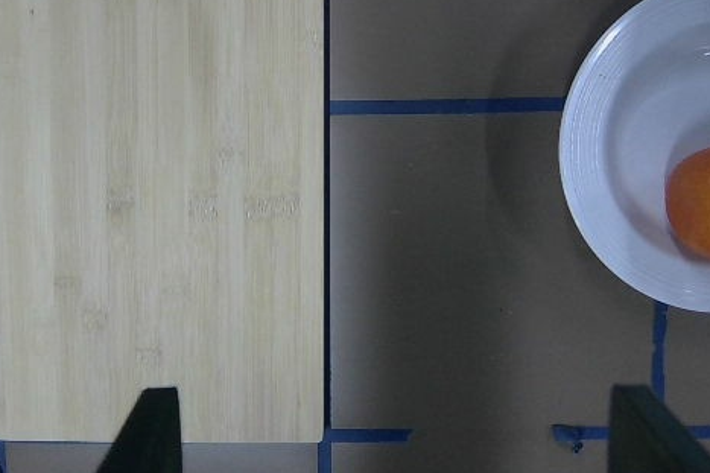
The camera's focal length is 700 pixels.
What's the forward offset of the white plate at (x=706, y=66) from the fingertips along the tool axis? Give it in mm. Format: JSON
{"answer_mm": 328}

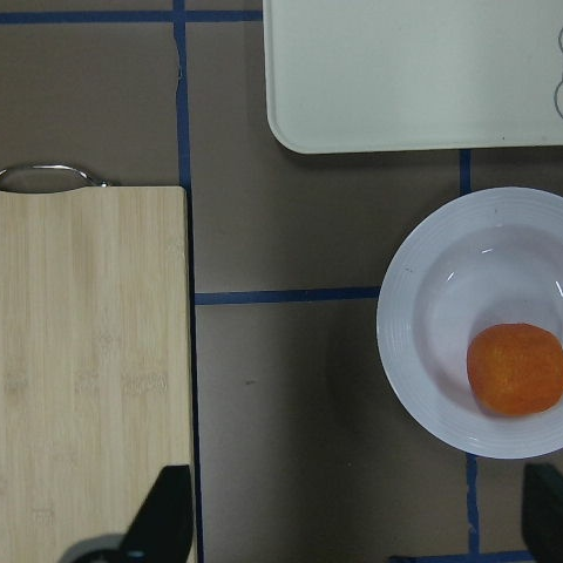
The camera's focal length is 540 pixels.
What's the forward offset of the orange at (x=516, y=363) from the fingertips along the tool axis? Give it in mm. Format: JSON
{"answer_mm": 247}

